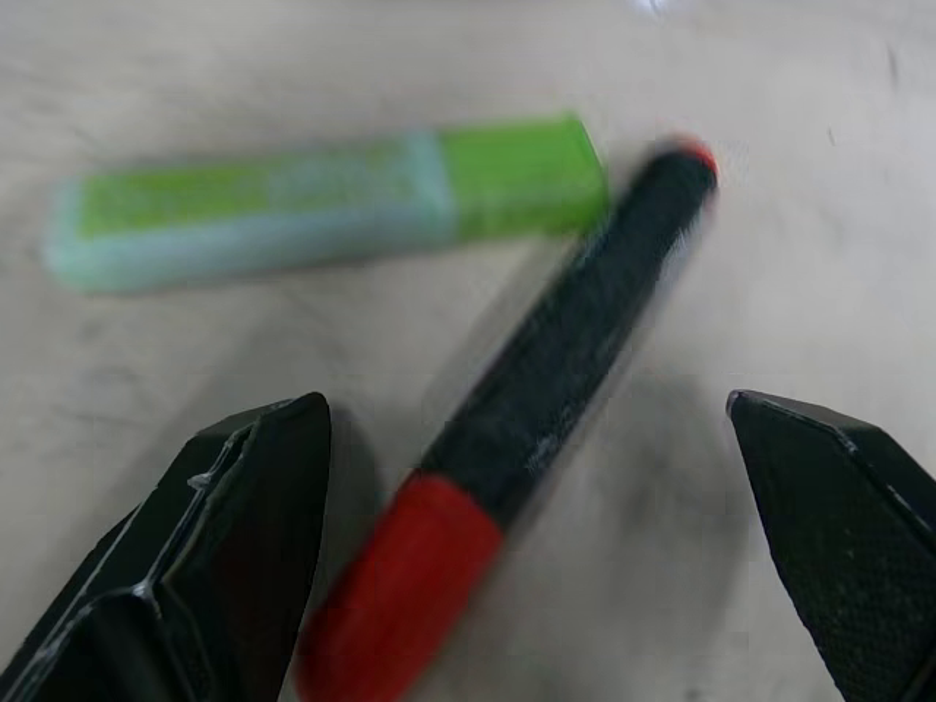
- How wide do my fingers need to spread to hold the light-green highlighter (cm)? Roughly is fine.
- 2cm
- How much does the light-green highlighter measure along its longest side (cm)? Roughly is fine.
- 10cm
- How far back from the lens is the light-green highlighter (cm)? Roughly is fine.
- 10cm
